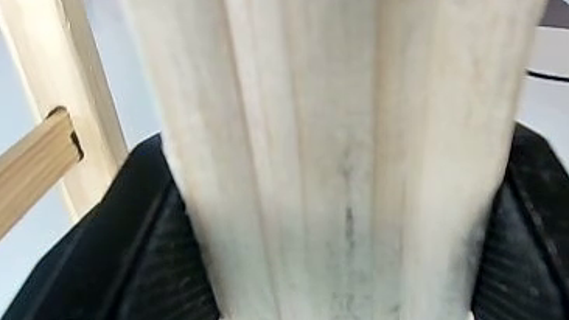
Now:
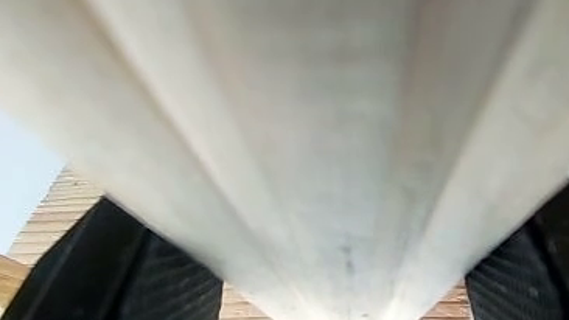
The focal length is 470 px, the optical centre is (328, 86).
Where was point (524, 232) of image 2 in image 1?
on the gripper
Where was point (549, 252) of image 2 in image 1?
on the gripper
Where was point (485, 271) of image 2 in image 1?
on the gripper
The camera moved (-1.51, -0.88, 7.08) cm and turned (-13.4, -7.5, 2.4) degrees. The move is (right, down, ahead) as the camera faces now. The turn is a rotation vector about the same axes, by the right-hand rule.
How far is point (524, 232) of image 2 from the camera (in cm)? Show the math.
Match in image 1: it moves with the camera, so can't triangulate
Estimated depth ≈ 6.2 cm
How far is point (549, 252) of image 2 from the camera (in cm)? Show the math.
Match in image 1: it moves with the camera, so can't triangulate
Estimated depth ≈ 5.7 cm
